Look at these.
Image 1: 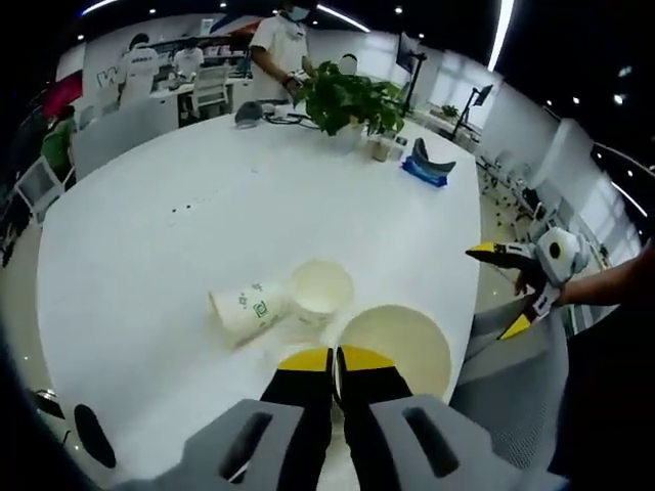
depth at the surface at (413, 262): 41 centimetres
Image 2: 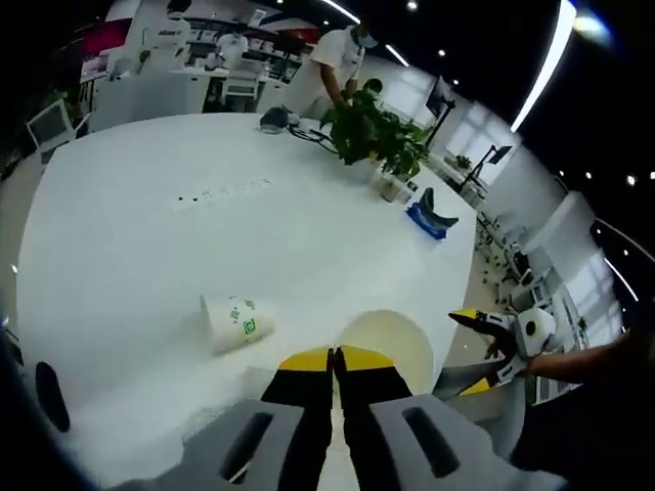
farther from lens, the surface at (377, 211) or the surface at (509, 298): The surface at (509, 298)
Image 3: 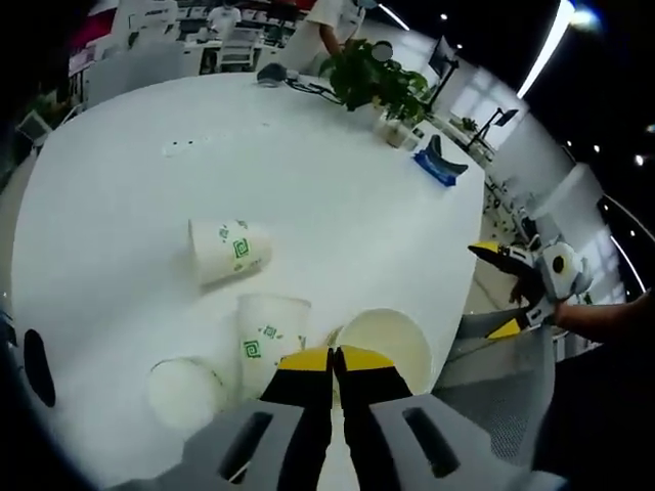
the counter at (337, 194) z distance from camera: 39 centimetres
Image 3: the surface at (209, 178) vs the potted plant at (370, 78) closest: The surface at (209, 178)
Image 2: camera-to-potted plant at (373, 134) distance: 59 centimetres
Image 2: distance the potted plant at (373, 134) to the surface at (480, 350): 216 centimetres
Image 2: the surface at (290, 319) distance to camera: 31 centimetres
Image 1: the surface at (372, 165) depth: 68 centimetres
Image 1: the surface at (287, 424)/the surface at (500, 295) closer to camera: The surface at (287, 424)
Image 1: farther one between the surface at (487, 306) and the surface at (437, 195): The surface at (487, 306)
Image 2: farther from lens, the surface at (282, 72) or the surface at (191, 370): The surface at (282, 72)
